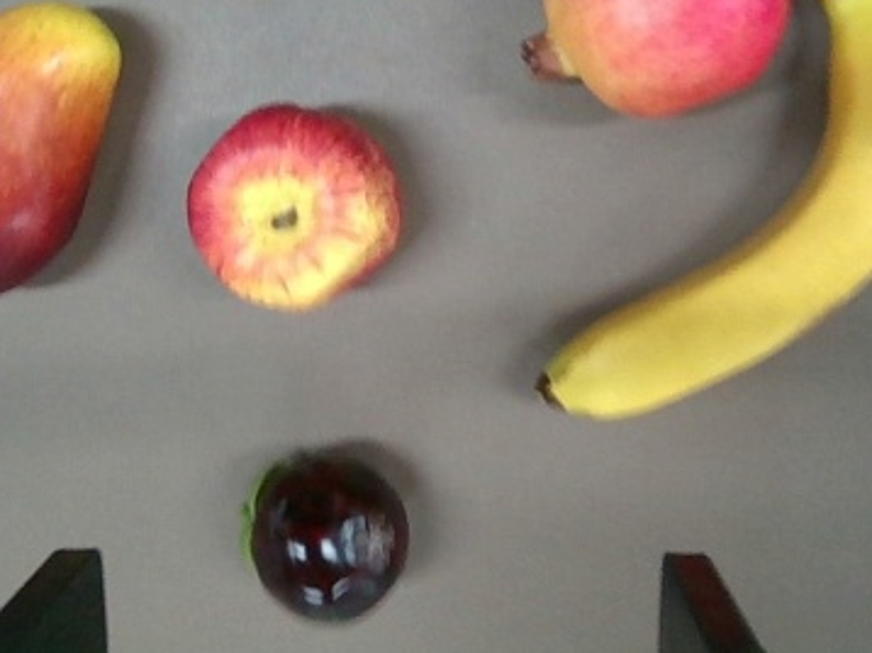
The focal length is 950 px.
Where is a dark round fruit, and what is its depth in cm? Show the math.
Position in the image: (327, 517)
Edge pixels: (327, 454), (327, 620)
Span in the image = 620 − 454 = 166 px
Physical span ≈ 6.0 cm
Depth = focal length × physical span ÷ span in the image = 950 × 6.0 ÷ 166 = 34.3 cm
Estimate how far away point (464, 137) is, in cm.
36.2
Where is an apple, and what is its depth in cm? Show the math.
Position in the image: (295, 193)
Edge pixels: (221, 280), (366, 135)
Span in the image = √((366 − 221)² + (280 − 135)²) = 205 px
Physical span ≈ 6.9 cm
Depth = focal length × physical span ÷ span in the image = 950 × 6.9 ÷ 205 = 32.0 cm
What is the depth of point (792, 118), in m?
0.35
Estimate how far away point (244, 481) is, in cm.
39.4
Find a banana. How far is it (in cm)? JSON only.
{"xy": [712, 322], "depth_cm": 32.7}
